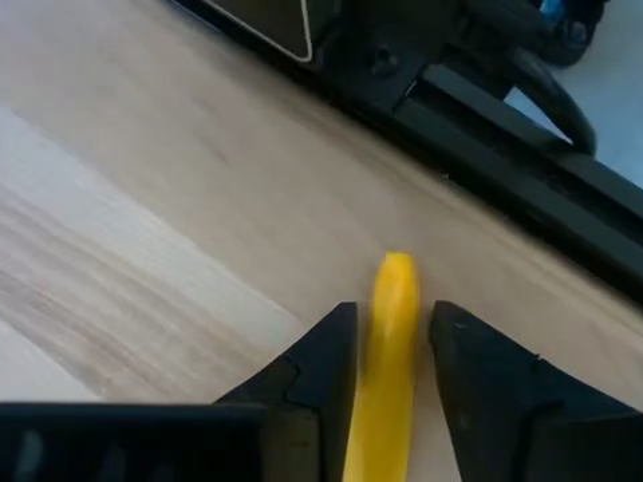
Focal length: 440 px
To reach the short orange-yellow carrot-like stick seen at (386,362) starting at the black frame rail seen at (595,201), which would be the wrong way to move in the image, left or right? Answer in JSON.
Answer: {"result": "right"}
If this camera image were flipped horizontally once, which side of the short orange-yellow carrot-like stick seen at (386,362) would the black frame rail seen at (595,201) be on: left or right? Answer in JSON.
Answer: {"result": "left"}
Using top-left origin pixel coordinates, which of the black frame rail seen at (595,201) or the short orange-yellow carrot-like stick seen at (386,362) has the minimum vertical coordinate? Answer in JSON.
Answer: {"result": "the black frame rail"}
